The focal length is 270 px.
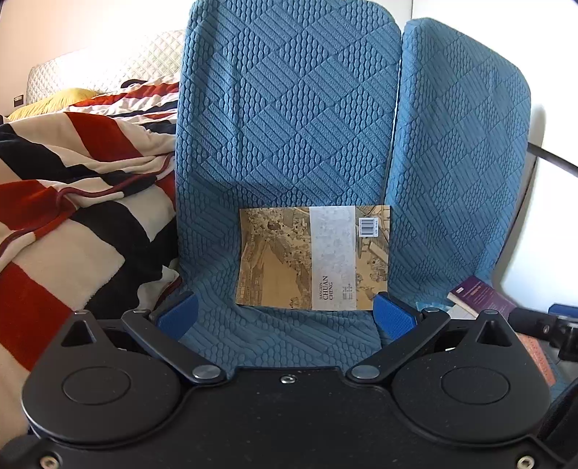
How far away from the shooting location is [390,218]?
0.450 m

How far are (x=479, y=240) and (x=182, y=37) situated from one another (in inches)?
66.73

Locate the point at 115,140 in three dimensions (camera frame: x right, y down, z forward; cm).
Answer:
(-36.7, -19.7, 46.6)

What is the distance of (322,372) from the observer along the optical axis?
0.062 m

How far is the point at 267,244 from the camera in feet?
1.608

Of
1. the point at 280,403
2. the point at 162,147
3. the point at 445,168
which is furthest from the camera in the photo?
the point at 162,147

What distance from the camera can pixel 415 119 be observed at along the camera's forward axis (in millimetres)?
377

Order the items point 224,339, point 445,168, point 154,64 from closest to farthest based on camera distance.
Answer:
point 224,339 < point 445,168 < point 154,64

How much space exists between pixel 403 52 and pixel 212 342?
1.763 ft

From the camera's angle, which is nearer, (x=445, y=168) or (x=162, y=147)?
(x=445, y=168)

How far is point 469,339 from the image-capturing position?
0.221ft

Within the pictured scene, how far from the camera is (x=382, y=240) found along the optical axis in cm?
45.8

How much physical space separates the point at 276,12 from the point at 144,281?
0.499 metres

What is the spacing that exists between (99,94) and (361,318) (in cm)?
190.6

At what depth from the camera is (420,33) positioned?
0.316 meters

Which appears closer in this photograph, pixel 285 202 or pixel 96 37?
pixel 285 202

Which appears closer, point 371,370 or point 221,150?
point 371,370

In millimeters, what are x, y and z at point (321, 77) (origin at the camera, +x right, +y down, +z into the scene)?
(53, -255, 389)

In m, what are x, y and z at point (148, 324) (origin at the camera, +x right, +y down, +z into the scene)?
(-0.049, 0.032, 0.082)

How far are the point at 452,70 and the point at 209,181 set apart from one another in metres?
0.481

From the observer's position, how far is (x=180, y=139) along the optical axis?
1.421 ft

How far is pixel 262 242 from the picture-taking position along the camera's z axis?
0.492m

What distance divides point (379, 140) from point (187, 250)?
1.306ft
